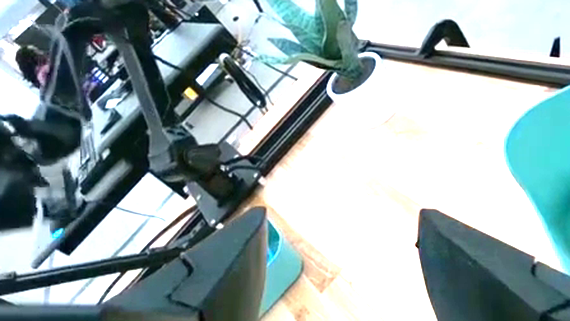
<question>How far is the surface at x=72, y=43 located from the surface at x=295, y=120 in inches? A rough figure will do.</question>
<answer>15</answer>
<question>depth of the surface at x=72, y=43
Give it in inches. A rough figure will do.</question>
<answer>23</answer>
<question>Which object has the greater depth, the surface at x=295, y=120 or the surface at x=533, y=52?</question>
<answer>surface at x=533, y=52</answer>
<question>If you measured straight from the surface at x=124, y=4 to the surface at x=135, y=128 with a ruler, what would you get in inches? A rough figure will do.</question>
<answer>19</answer>
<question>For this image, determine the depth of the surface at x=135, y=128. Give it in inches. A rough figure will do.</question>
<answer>43</answer>
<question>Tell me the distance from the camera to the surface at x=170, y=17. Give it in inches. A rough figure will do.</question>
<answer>59</answer>
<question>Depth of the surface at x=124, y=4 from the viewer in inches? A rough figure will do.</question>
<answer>26</answer>
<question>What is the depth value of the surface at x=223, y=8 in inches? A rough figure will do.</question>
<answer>228</answer>
